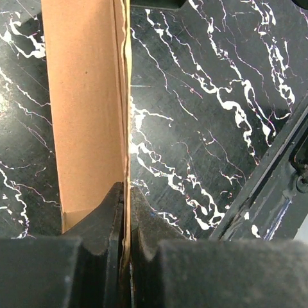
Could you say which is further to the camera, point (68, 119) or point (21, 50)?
point (21, 50)

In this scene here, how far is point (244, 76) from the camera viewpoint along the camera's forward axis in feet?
1.348

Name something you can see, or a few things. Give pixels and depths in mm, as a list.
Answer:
- standing wall (86, 96): 161 mm

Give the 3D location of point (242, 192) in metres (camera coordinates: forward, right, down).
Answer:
(0.423, 0.131, 0.057)

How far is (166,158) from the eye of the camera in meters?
0.347

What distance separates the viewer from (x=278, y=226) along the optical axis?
46.5cm

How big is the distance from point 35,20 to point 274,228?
17.45 inches

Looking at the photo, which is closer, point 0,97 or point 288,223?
point 0,97

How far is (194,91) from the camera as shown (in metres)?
0.364

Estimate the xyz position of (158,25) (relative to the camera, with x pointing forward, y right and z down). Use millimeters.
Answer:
(331, 5, -153)

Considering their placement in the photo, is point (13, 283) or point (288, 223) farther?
point (288, 223)

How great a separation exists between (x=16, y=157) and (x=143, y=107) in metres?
0.149

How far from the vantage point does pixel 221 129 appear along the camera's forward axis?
1.286 ft

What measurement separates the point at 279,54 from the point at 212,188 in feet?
0.793

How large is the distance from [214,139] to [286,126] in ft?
0.516

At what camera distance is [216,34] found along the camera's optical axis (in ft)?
1.243

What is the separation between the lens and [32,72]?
260mm

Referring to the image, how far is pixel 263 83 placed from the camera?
0.432 metres
